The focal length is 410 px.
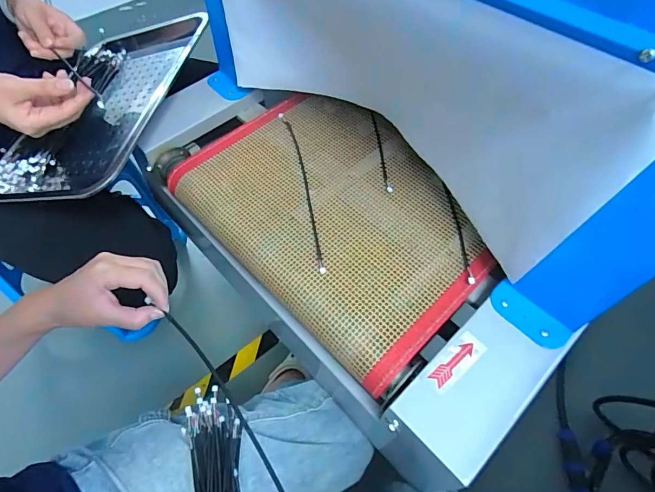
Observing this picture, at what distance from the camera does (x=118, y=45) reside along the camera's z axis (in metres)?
0.751

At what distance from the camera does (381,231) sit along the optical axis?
1.695 ft

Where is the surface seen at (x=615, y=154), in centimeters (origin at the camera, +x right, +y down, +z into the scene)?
(20.1, -6.5, 29.9)

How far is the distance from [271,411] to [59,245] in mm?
433

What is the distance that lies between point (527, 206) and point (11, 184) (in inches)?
26.97

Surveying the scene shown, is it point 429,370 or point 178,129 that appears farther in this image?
point 178,129

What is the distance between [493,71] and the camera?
1.152 ft

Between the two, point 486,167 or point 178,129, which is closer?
point 486,167

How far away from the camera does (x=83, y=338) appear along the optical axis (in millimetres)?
999

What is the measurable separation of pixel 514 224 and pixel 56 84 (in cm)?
53.5

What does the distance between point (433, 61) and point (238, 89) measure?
338mm

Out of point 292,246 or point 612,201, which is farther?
point 292,246

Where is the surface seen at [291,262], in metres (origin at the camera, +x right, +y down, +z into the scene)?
(-0.045, 0.019, 0.497)

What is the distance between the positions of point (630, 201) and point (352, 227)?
28.1cm

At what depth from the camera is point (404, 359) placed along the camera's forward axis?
42.7 centimetres

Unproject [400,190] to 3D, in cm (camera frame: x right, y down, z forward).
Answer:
(9.5, -7.4, 54.4)

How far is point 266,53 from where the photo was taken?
1.832 ft

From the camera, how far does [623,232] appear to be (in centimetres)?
33.3

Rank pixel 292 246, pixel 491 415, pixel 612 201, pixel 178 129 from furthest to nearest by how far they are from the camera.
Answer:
pixel 178 129
pixel 292 246
pixel 491 415
pixel 612 201

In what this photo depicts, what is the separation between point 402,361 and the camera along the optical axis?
42.6 centimetres

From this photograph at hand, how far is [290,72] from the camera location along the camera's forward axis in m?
0.560

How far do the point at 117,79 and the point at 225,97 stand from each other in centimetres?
22.6

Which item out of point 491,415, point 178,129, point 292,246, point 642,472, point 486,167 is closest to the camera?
point 491,415
